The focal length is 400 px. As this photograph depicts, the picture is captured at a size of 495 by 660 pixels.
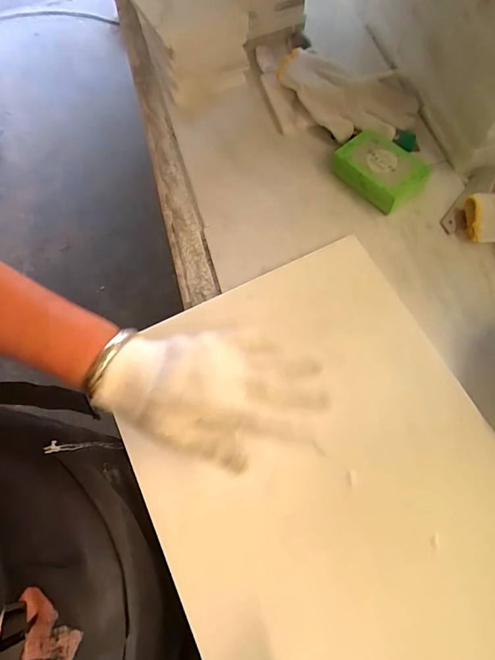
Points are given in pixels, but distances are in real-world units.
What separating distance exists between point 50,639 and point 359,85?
0.609m

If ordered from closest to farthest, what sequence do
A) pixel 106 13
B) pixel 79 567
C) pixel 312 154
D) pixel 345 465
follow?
pixel 79 567 < pixel 345 465 < pixel 312 154 < pixel 106 13

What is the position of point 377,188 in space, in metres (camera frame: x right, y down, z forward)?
(0.143, -0.156, 0.445)

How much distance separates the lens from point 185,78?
1.779 feet

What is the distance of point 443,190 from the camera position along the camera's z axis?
0.476 metres

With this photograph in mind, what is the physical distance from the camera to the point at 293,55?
522 mm

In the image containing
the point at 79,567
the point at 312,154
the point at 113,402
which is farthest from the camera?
the point at 312,154

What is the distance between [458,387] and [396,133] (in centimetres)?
30.7

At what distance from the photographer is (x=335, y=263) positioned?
425 mm

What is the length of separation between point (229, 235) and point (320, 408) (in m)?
0.242

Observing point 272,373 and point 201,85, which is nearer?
point 272,373

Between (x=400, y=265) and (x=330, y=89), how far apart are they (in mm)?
248

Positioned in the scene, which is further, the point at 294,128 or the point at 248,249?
the point at 294,128

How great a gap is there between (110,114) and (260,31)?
4.762ft

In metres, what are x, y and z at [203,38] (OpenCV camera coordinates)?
(-0.056, -0.369, 0.513)

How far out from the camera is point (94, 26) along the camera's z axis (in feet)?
6.192

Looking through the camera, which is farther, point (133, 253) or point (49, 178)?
point (49, 178)

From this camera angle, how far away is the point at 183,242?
48.3cm

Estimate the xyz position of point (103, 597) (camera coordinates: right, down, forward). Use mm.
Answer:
(-94, 174, 265)

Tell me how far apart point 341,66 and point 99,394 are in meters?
0.487

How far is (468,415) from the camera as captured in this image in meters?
0.393

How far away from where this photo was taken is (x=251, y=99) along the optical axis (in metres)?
0.540

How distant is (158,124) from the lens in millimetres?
563
